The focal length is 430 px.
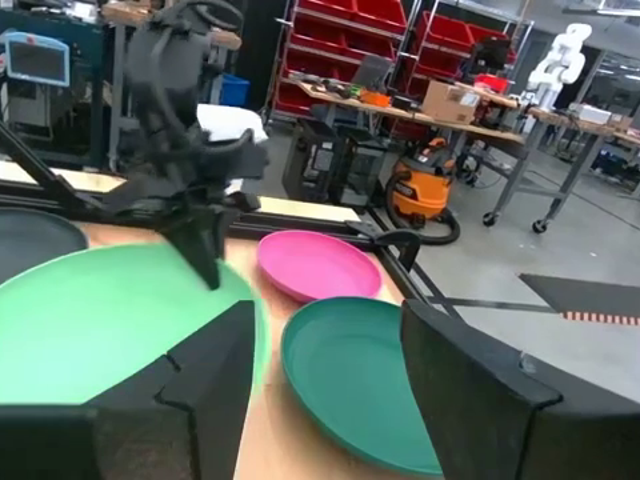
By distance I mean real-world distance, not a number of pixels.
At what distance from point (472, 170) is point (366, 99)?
184.9cm

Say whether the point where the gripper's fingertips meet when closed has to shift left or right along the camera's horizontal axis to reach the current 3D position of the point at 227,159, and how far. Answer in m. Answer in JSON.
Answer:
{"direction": "left", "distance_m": 0.087}

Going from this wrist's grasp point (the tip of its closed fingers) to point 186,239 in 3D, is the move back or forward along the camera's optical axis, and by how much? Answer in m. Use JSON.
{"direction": "forward", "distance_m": 0.289}

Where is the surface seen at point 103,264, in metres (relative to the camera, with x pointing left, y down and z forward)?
(0.195, 0.022, 0.372)

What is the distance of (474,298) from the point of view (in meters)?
2.548

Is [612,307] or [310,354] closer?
[310,354]

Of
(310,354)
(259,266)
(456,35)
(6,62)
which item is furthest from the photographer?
(456,35)

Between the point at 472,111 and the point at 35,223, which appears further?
the point at 472,111

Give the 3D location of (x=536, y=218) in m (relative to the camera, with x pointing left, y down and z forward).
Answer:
(-2.007, -0.204, 4.191)

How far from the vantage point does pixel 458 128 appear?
320.2 centimetres

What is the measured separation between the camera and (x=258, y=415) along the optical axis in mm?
412

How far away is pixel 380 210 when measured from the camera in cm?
334.5

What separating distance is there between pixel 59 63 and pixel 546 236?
3.782 meters

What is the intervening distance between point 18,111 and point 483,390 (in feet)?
9.715

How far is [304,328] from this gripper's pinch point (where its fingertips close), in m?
0.410

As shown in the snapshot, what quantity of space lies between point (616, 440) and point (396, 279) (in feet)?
2.201

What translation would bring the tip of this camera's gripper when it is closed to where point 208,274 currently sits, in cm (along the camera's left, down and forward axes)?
(10.7, 1.3, 29.2)

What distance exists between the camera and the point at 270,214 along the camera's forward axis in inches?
30.40

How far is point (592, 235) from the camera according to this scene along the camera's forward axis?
4.176 m

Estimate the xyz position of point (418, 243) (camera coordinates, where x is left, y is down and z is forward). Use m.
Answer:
(-0.175, 0.006, 0.799)

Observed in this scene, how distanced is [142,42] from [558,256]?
12.164 feet

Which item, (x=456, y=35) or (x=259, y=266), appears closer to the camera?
(x=259, y=266)

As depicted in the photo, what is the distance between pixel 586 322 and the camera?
2680mm

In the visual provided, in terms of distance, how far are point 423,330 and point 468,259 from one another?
3.069 metres

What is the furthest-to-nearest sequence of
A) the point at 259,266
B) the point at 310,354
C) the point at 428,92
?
the point at 428,92
the point at 259,266
the point at 310,354

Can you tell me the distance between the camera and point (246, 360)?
9.1 centimetres

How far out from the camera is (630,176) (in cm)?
552.6
